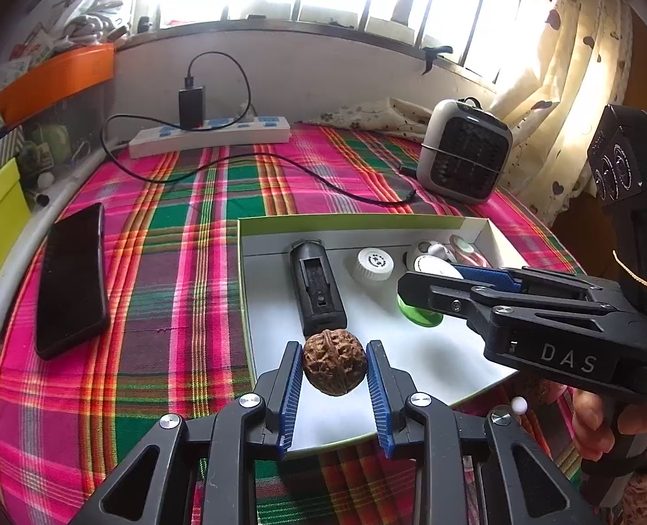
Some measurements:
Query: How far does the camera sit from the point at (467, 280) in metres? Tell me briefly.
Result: The camera is 0.115m from the point at (467, 280).
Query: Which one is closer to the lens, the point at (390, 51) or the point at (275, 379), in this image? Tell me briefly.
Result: The closer one is the point at (275, 379).
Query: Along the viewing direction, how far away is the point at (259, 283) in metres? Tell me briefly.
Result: The camera is 0.181m from the point at (259, 283).
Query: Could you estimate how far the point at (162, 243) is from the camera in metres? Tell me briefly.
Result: Its depth is about 0.197m.
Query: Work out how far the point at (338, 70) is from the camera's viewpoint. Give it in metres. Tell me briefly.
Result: Maybe 0.449m.
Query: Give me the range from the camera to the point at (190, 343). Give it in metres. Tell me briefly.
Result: Approximately 0.143m.
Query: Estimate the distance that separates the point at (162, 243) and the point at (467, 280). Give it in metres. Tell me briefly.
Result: Straight line: 0.220m.
